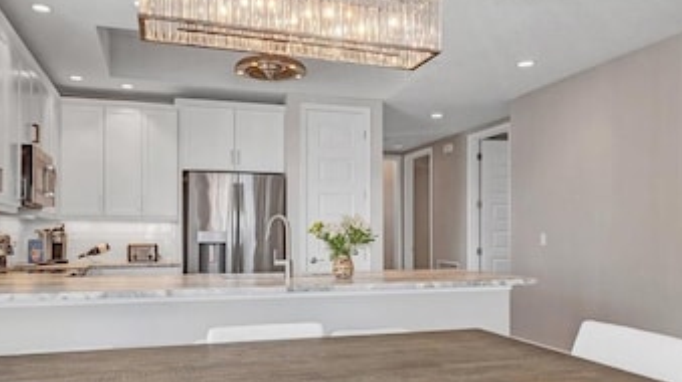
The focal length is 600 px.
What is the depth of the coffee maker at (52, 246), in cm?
524.6
